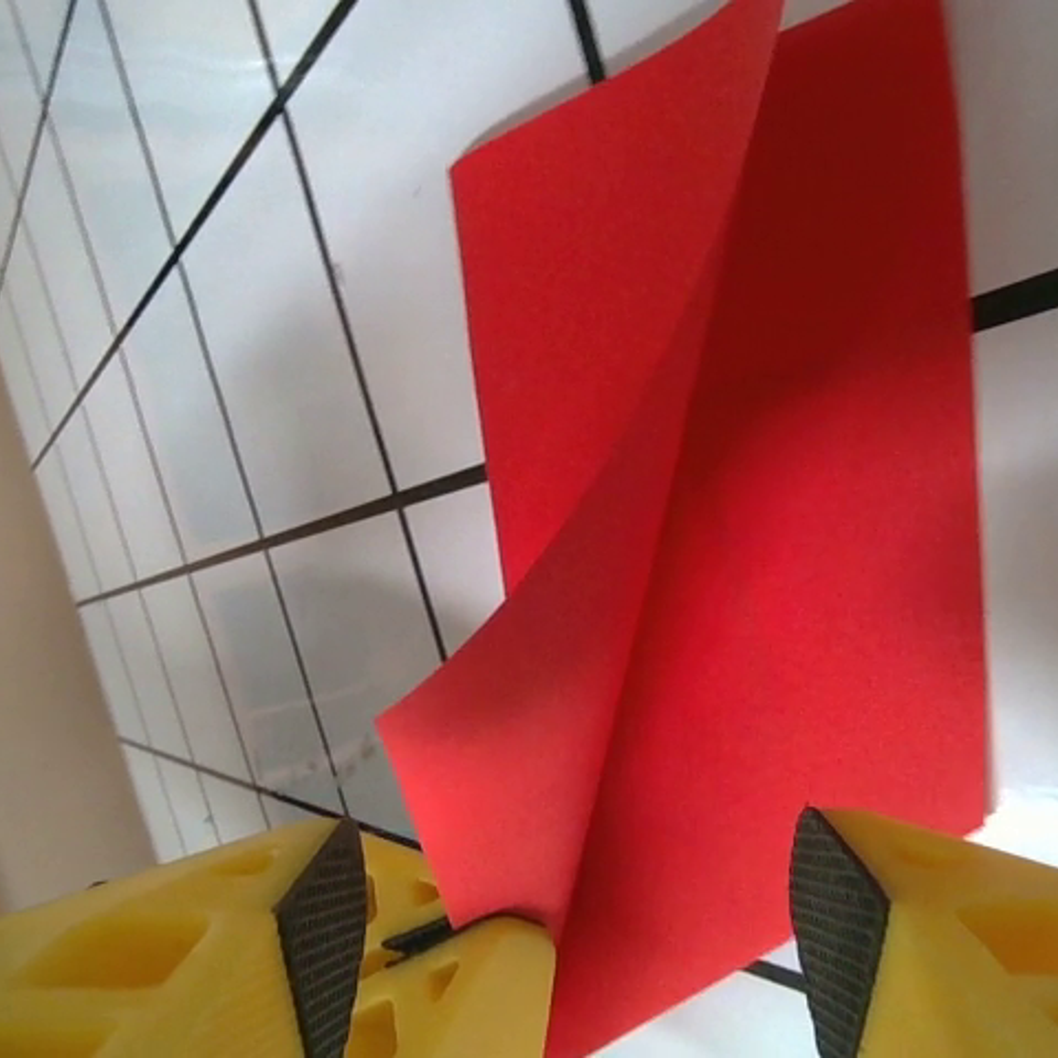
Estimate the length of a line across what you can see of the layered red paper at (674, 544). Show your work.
Physical span ≈ 15.9 cm
Endpoints: (654, 55), (694, 991)
Span in the image = √((694 - 654)² + (991 - 55)²) = 937 px
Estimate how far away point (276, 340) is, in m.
0.245
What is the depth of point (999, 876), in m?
0.073
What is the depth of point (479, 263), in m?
0.165
